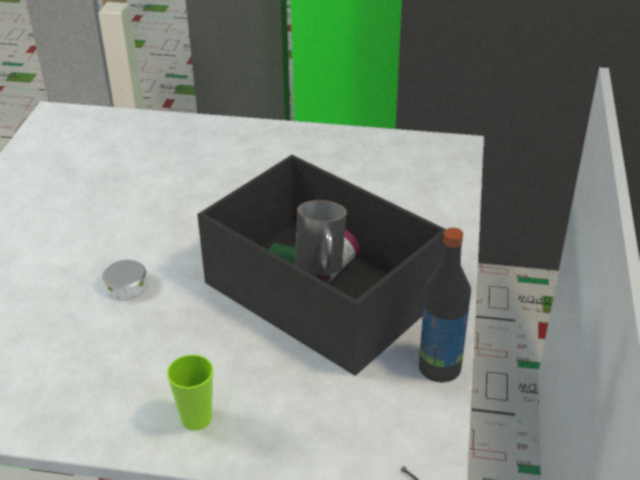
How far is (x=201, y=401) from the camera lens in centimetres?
150.2

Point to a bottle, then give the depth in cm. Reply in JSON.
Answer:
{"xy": [445, 314], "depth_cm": 152.7}

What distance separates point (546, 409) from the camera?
2.459m

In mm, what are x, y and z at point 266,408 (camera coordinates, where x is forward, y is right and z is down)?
(1586, -90, 285)

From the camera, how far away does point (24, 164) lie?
2.164m

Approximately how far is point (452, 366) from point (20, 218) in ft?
3.243

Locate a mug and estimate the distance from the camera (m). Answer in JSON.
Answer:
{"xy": [320, 237], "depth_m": 1.660}

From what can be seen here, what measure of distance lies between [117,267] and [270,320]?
0.326m

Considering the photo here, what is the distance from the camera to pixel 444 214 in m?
2.003

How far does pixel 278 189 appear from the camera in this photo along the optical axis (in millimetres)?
1882

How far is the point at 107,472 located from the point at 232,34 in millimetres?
2122

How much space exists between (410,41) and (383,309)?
1.245m

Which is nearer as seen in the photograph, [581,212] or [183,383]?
[183,383]

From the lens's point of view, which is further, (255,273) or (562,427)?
(562,427)

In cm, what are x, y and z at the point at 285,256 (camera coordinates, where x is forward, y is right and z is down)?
(185.0, -6.8, 3.2)

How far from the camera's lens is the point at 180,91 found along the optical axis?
13.172 ft

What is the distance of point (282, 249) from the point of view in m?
1.867

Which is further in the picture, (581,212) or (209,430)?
(581,212)

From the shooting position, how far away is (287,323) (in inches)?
67.15
